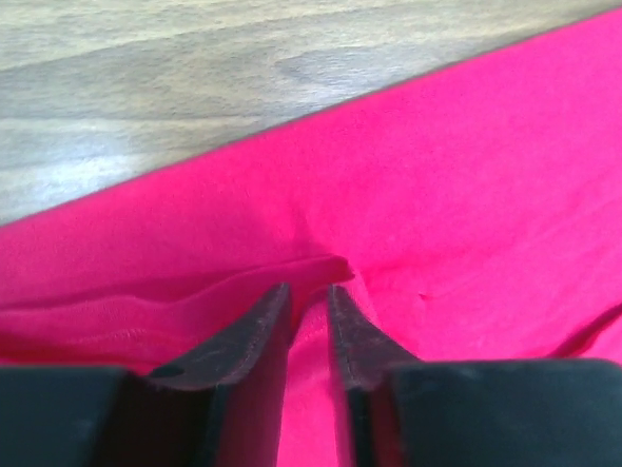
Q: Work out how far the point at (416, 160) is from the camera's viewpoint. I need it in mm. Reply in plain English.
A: From where the picture was taken, the point at (416, 160) is about 175 mm away.
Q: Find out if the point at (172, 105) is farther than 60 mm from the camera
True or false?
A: True.
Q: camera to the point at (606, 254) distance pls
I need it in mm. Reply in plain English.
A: Judging by eye, the point at (606, 254) is 226 mm from the camera.
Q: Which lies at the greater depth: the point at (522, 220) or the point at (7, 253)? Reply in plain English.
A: Given the point at (522, 220) and the point at (7, 253), the farther one from the lens is the point at (522, 220).
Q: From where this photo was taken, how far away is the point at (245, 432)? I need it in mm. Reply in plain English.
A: The depth at the point at (245, 432) is 64 mm.
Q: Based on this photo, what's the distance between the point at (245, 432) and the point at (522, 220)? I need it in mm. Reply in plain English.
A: distance from the point at (245, 432) to the point at (522, 220) is roughly 181 mm
